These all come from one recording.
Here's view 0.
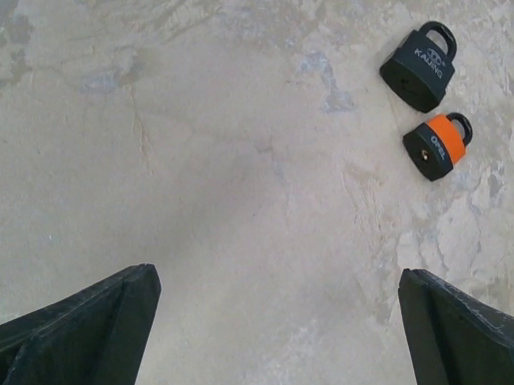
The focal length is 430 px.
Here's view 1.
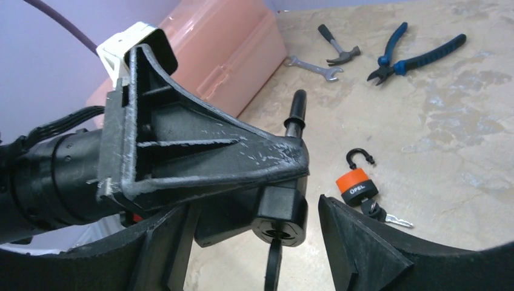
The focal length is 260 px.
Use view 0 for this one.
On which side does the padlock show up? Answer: right
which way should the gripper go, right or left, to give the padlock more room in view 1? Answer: left
